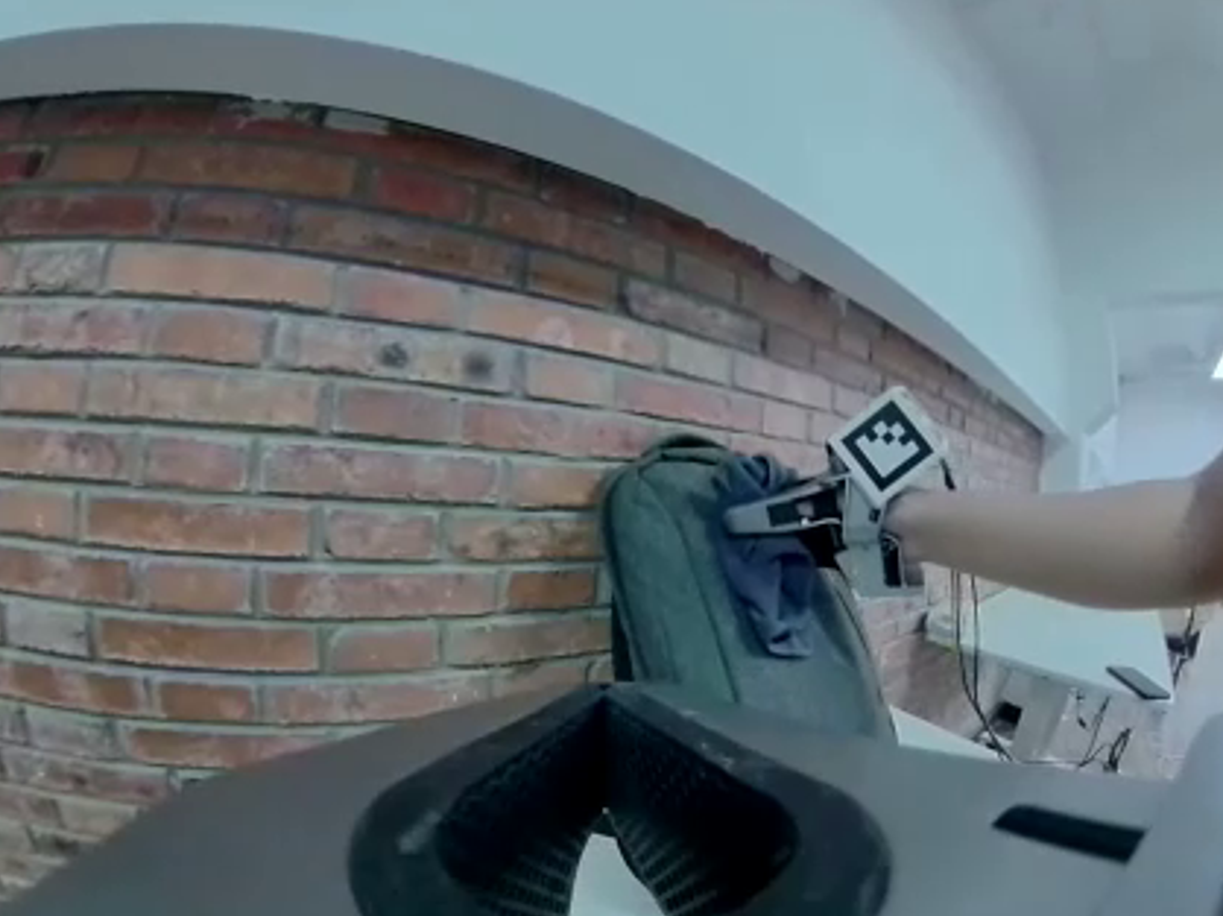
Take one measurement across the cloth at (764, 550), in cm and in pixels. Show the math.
Real size ≈ 18.2 cm
Edge pixels: (745, 457), (787, 658)
Size in the image = √((787 − 745)² + (658 − 457)²) = 205 px
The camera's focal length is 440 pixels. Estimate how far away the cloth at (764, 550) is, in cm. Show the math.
Distance = focal length × real size ÷ size in the image = 440 × 18.2 ÷ 205 = 39.1 cm
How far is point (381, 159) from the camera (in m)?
0.37
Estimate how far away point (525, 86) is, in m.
0.29
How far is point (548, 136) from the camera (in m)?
0.36
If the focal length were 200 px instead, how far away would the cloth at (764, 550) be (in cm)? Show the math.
Distance = focal length × real size ÷ size in the image = 200 × 18.2 ÷ 205 = 17.8 cm
